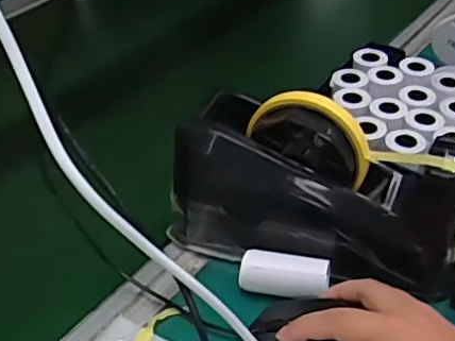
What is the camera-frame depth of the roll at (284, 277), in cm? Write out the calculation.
Edge pixels: (239, 269), (329, 282)
Actual size across the line of sight ≈ 6.4 cm
Apparent size = √((329 − 239)² + (282 − 269)²) = 91 px
Focal length ≈ 620 px
Distance from the camera = focal length × actual size ÷ apparent size = 620 × 6.4 ÷ 91 = 43.6 cm
